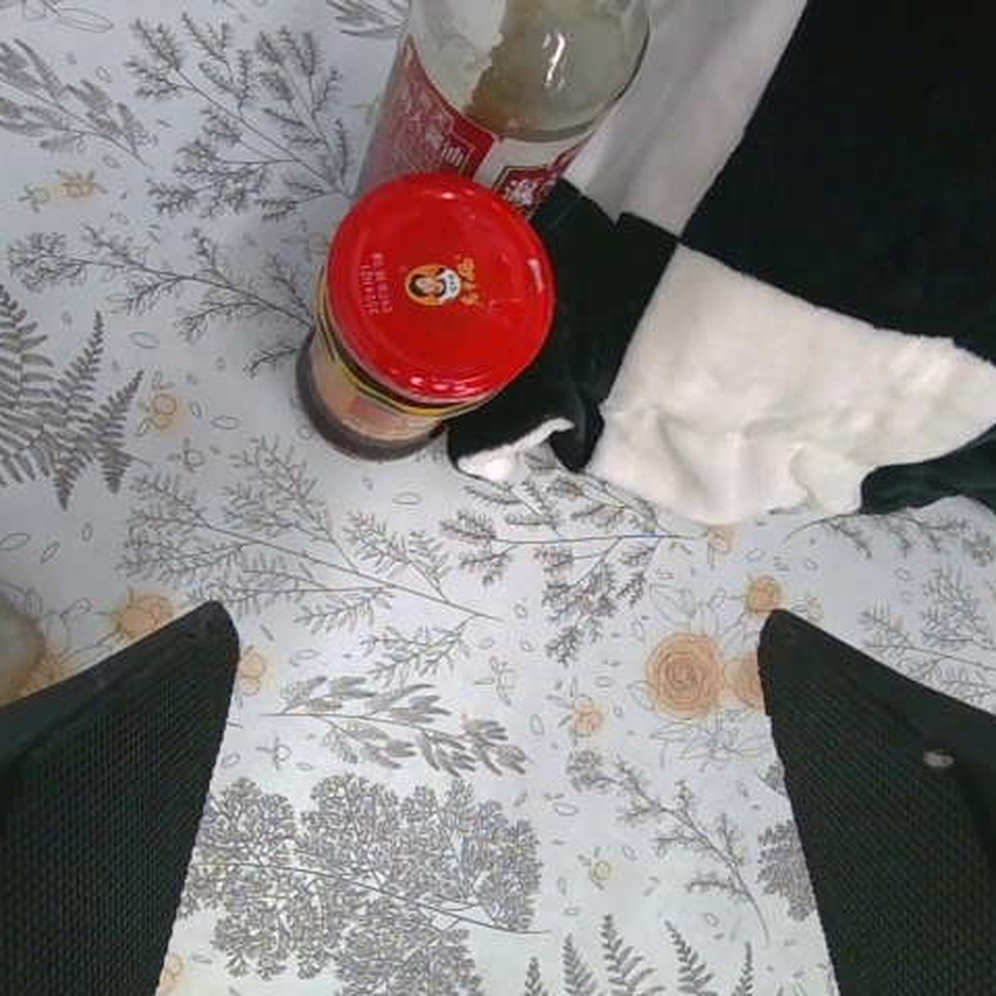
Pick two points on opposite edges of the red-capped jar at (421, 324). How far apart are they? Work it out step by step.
True size ≈ 6.2 cm
Edges: (341, 225), (482, 401)
Size in pixels = √((482 - 341)² + (401 - 225)²) = 226 px
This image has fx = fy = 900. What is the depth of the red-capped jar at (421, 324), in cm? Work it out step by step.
Distance from the camera = focal length · true size / size in pixels = 900 · 6.2 / 226 = 24.7 cm
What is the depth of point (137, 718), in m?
0.107
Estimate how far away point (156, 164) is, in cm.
36.1
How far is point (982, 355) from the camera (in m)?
0.311
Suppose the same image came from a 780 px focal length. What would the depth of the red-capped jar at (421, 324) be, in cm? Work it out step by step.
Distance from the camera = focal length · true size / size in pixels = 780 · 6.2 / 226 = 21.4 cm
